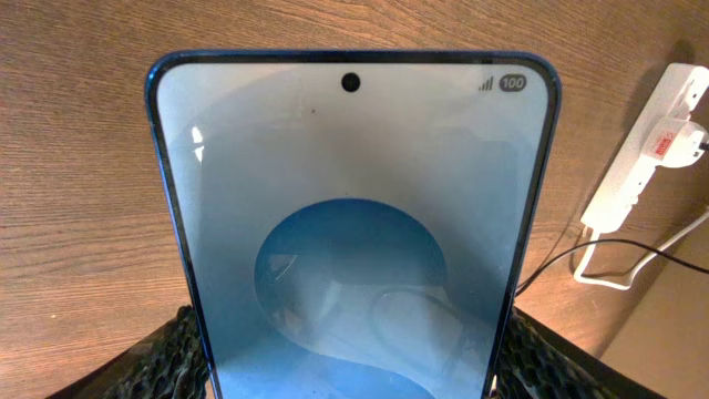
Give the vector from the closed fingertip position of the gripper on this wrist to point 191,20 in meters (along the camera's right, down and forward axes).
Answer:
(-0.085, -0.127, 0.090)

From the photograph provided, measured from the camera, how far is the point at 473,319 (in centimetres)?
8.3

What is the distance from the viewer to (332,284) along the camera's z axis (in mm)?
80

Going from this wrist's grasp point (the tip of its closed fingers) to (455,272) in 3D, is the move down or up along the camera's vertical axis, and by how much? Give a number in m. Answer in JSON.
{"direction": "up", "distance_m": 0.018}

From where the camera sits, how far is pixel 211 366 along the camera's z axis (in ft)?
0.30

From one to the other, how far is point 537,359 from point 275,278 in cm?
5.9

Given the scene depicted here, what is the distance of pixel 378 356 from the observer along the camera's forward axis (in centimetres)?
8.8

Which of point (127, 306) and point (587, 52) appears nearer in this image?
point (127, 306)

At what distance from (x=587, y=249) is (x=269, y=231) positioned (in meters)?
0.56

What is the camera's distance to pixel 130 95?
0.19 m

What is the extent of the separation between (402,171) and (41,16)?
0.631 feet

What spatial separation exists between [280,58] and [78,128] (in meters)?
0.18

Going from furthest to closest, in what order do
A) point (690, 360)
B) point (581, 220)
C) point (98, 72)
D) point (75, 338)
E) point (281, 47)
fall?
point (690, 360)
point (581, 220)
point (75, 338)
point (281, 47)
point (98, 72)

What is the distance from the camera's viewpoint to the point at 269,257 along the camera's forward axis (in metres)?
0.08

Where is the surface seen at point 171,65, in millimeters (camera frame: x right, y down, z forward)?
(-32, -24, 62)

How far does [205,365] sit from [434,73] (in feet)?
0.29

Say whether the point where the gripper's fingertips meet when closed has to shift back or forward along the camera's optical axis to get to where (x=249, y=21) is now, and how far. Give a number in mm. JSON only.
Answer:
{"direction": "forward", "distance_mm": 102}

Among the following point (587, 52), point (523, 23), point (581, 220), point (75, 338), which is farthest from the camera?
point (581, 220)

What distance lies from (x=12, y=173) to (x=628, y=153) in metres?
0.55

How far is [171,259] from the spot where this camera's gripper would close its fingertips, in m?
0.19

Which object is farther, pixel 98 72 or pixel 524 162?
pixel 98 72

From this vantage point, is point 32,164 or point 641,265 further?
point 641,265

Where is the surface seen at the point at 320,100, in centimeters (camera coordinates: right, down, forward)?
(-0.6, -1.8, 6.4)

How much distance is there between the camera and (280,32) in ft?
0.68

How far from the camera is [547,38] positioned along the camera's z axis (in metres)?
0.30

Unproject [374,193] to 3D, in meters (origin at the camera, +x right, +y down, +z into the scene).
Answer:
(0.004, -0.001, 0.071)

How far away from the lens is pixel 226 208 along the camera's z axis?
73 mm
